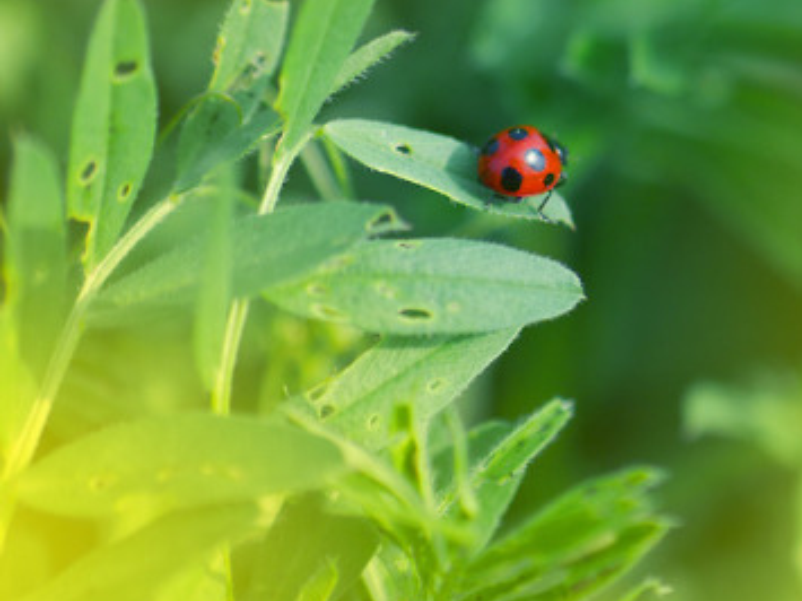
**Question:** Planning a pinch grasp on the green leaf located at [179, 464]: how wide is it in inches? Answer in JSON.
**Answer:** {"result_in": 0.2}

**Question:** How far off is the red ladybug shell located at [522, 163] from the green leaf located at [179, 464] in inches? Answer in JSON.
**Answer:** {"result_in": 1.7}

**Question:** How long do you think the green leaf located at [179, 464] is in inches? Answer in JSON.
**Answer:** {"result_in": 0.8}

